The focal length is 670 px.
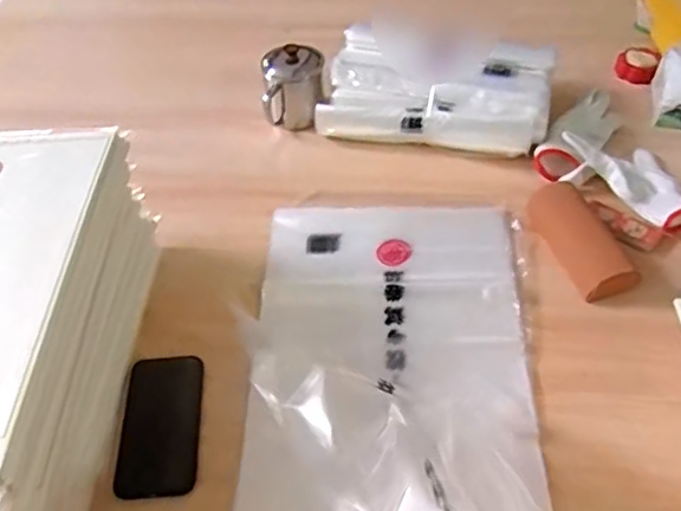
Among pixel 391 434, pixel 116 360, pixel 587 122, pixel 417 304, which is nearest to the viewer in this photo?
pixel 391 434

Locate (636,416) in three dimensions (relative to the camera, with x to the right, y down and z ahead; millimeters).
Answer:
(292, 160, 674)

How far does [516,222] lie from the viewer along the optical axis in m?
0.831

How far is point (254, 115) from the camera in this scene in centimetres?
100.9

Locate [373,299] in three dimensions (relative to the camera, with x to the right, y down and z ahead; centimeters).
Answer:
(3.7, 5.1, 76.7)

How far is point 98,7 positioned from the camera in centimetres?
116.2

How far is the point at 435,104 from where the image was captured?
0.896 meters

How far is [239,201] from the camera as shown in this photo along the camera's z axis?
2.915 feet

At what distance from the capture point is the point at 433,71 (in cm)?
91.0

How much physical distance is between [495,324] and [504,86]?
34.0cm

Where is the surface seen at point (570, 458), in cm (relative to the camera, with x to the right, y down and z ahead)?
(21.4, 18.9, 63.2)

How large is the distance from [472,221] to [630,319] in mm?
214

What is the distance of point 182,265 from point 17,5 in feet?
2.540

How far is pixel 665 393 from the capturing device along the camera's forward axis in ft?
2.233

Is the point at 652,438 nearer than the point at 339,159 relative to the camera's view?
Yes

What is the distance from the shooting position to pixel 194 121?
987 mm

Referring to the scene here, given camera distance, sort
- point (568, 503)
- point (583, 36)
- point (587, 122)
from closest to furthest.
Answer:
point (568, 503), point (587, 122), point (583, 36)

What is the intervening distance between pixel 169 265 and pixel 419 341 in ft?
1.011

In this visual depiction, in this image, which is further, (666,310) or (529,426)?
(666,310)

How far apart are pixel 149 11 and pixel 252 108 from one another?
33.2cm

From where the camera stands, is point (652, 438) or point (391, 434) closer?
point (391, 434)

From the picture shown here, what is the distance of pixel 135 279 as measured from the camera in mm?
748

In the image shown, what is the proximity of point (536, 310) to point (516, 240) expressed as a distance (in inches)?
4.13
